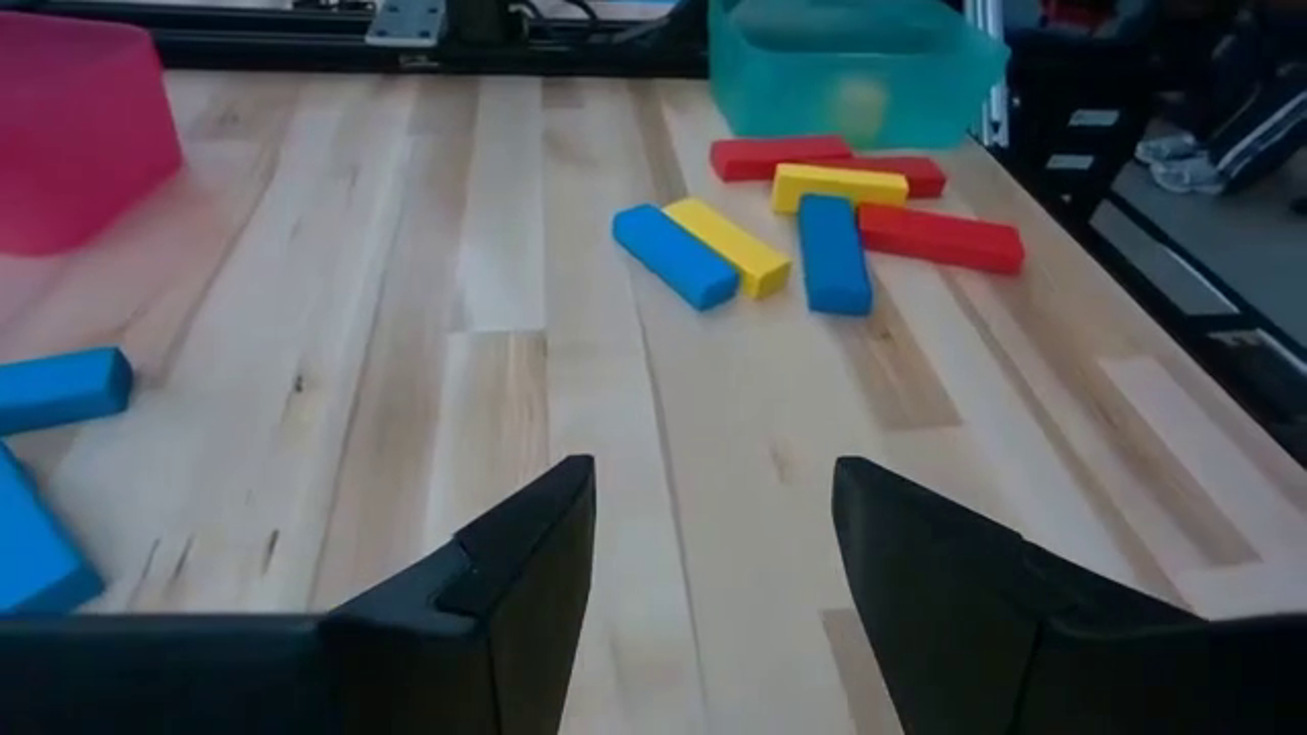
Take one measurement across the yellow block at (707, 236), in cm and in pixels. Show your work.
True size ≈ 7.8 cm
Opposite edges: (664, 209), (783, 285)
Size in pixels = √((783 - 664)² + (285 - 209)²) = 141 px
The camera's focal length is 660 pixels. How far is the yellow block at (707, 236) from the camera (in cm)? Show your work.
Distance = focal length · true size / size in pixels = 660 · 7.8 / 141 = 36.5 cm
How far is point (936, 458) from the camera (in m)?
0.27
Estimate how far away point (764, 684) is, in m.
0.20
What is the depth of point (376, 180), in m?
0.39
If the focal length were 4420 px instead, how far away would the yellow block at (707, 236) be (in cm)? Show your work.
Distance = focal length · true size / size in pixels = 4420 · 7.8 / 141 = 244.5 cm
